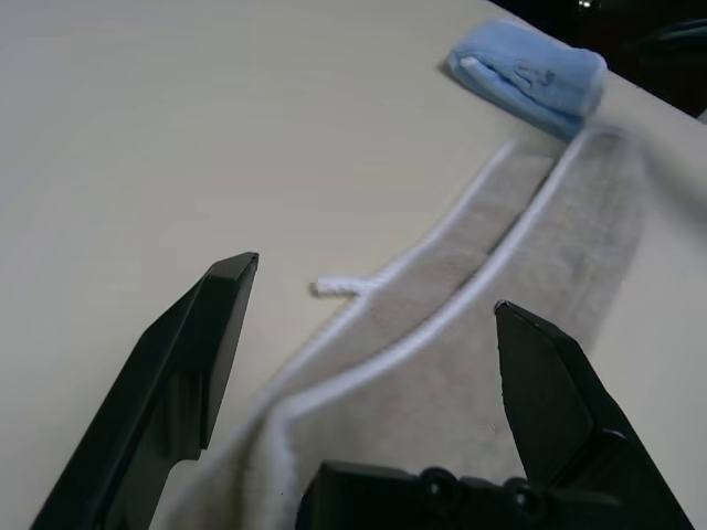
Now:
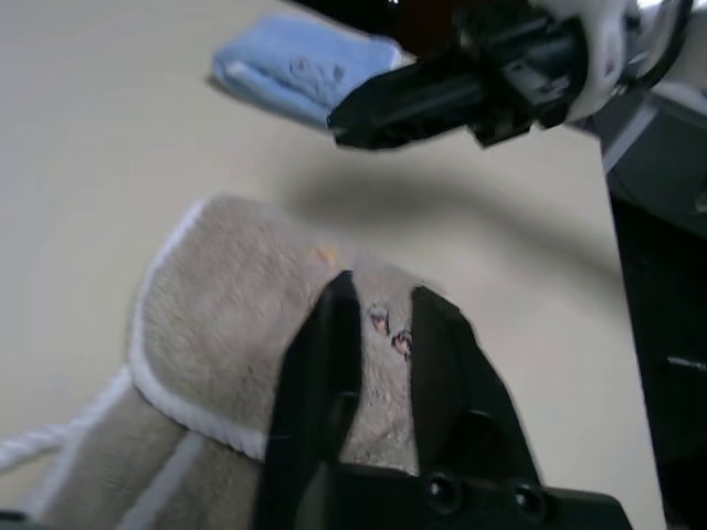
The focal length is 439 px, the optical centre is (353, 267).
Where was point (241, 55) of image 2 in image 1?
[476, 52]
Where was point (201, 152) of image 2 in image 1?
[434, 125]
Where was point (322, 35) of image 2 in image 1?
[541, 42]
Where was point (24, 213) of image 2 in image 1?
[324, 146]
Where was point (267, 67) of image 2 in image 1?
[495, 65]
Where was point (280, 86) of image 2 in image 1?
[501, 80]
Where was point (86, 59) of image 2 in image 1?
[356, 40]
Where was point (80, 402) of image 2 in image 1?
[362, 271]
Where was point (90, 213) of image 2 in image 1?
[362, 154]
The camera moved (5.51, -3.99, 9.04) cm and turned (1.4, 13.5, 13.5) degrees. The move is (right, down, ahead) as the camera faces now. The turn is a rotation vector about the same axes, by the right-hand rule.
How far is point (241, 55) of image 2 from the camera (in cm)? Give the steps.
In image 1: (476, 52)
Lens distortion: small
Without the rotation = (476, 52) rotated by (-1.4, -13.5, -13.5) degrees = (320, 60)
Parallax in x = 320 - 241 = 79 px
Pixels from centre = 320 - 353 = -33 px
Depth = (focal length * move right - pixels from centre * move ahead) / parallax = (439 * 5.51 - (-33) * 9.04) / 79 = (2418.89 - (-298.32)) / 79 = 2717.21 / 79 = 34.4 cm
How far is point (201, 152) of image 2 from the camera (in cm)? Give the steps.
In image 1: (434, 125)
Lens distortion: small
Without the rotation = (434, 125) rotated by (-1.4, -13.5, -13.5) degrees = (297, 135)
Parallax in x = 297 - 201 = 96 px
Pixels from centre = 297 - 353 = -56 px
Depth = (focal length * move right - pixels from centre * move ahead) / parallax = (439 * 5.51 - (-56) * 9.04) / 96 = (2418.89 - (-506.24)) / 96 = 2925.13 / 96 = 30.5 cm
